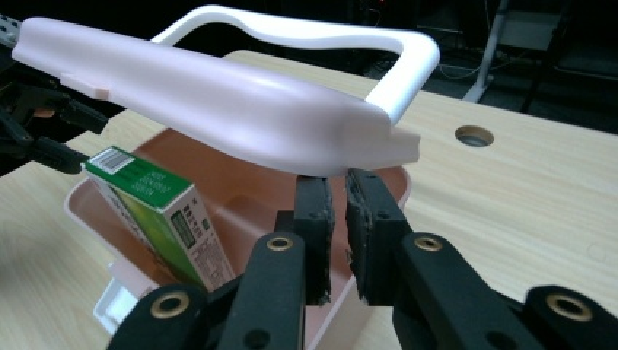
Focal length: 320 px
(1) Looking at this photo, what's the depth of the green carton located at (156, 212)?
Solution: 19.2 cm, roughly.
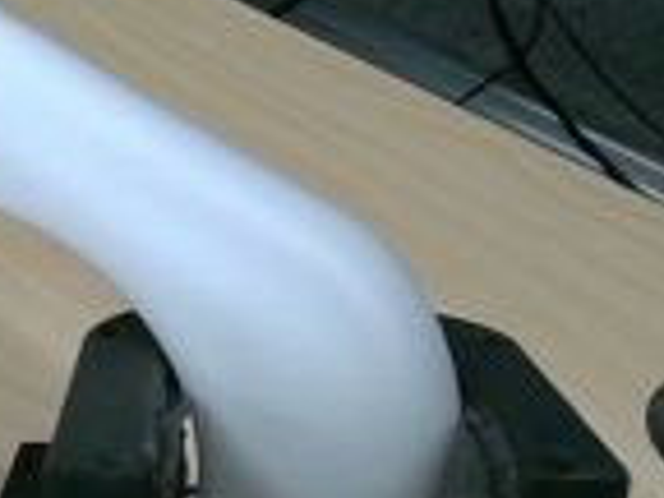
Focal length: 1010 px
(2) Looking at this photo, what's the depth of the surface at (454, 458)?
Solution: 8.8 cm, roughly.
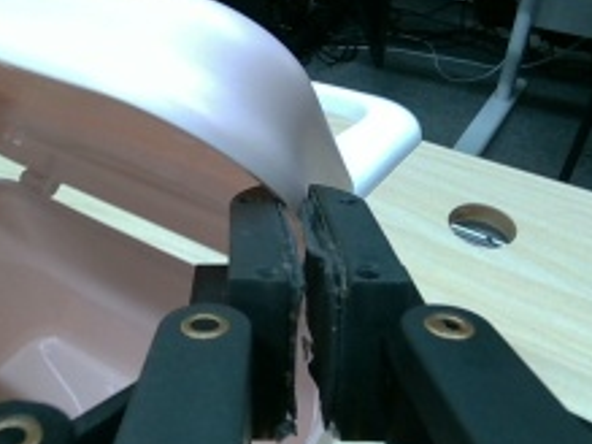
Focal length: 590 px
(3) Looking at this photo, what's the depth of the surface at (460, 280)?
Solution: 41.9 cm, roughly.
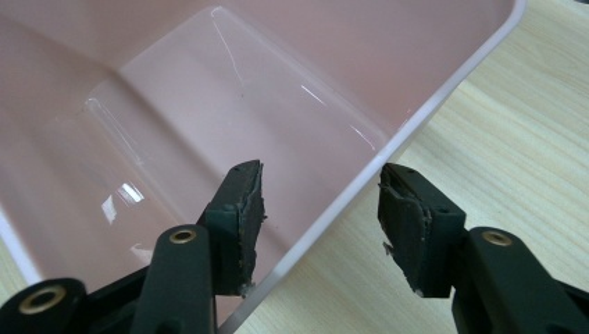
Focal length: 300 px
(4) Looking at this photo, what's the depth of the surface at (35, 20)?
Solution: 18.3 cm, roughly.
